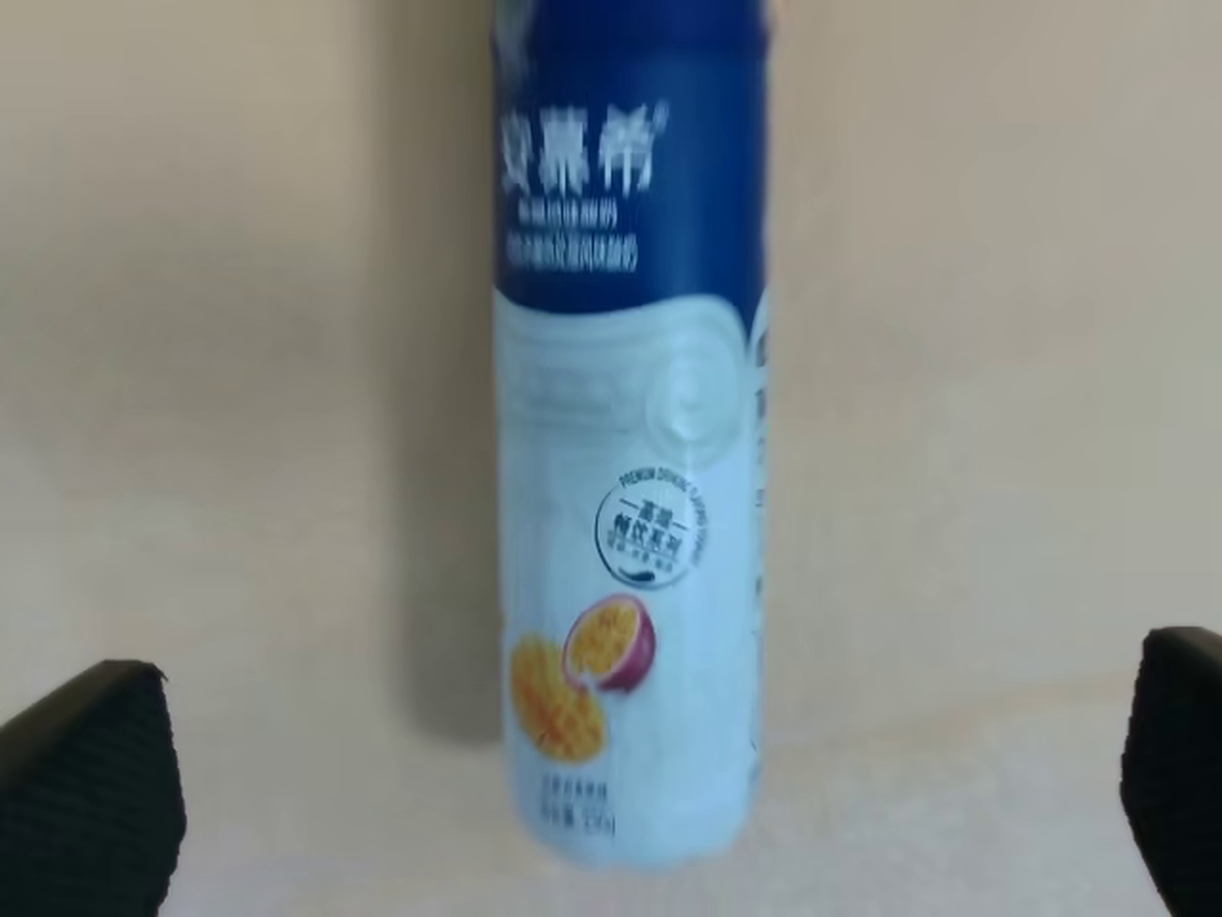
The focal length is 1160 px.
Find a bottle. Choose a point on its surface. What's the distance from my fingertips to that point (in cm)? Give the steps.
Where the fingertips would meet: pixel (652, 731), depth ≈ 12.0 cm
Bottle: pixel (631, 306), depth ≈ 17.8 cm
Ahead = object depth - fingertip depth = 17.8 - 12.0 = 5.8 cm
Right of the fingertips ≈ -0.1 cm
Down from the fingertips ≈ -5.2 cm
Straight-line distance = sqrt(ahead^2 + right^2 + down^2) = sqrt(5.8^2 + (-0.1)^2 + (-5.2)^2) = 7.8 cm
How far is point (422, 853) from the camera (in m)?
0.252
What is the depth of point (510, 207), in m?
0.182
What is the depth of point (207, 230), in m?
0.214
